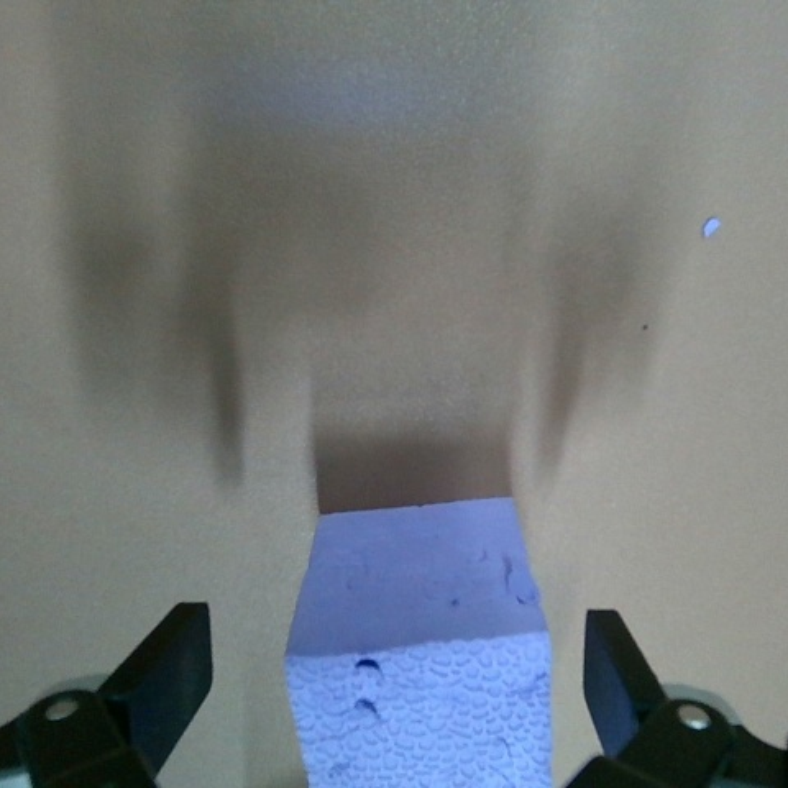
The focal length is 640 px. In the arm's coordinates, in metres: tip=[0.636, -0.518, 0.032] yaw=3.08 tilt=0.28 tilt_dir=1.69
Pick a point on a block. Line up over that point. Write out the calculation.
Block: pixel (417, 664)
Spot straight below the gripper: (398, 641)
Error right in the image ≈ 0.005 m
Error up in the image ≈ 0.018 m (measured parallel to the ground, though from here the point appears below the landing spot)
Image right, in the arm's axes = (cos(yaw), sin(yaw)) = (cos(3.08), sin(3.08)) = (-0.998, 0.062)
Image up, in the arm's axes = (-sin(yaw), cos(yaw)) = (-0.062, -0.998)
Move = error right · image right + error up · image up = 0.005 · (-0.998, 0.062) + 0.018 · (-0.062, -0.998) = (-0.006, -0.018) m
Goal = tip + move = (0.636, -0.518) + (-0.006, -0.018) = (0.630, -0.536) m
Distance to move = √((-0.006)² + (-0.018)²) = 0.019 m
Lined up already (within 0.02 m)? 0.019 < 0.02, so yes
